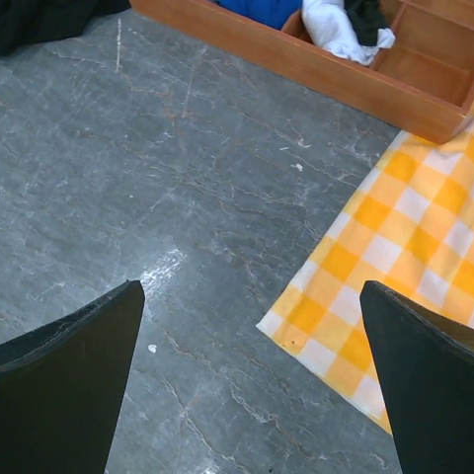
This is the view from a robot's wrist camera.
Input: Lateral offset direction of the small black cloth at pixel x=364, y=15 relative to the TCP: left or right? Reply in plain English.
Output: With respect to the fingers, the small black cloth at pixel x=364, y=15 is located on the right.
Input: How much reach is still needed along the approach axis to get level with the blue cloth at pixel x=273, y=14? Reply in plain English.
Output: For the fingertips to be even with the blue cloth at pixel x=273, y=14, the arm must advance 29.9 cm.
Input: How much left-right adjustment before the fingers are lined up with the blue cloth at pixel x=273, y=14? Reply in plain English.
Output: In the left-right direction, the blue cloth at pixel x=273, y=14 is displaced from the claw by 1.9 cm to the right.
Input: With 10 cm more along my pointing direction, would I still be short of the small black cloth at pixel x=364, y=15?
Output: Yes.
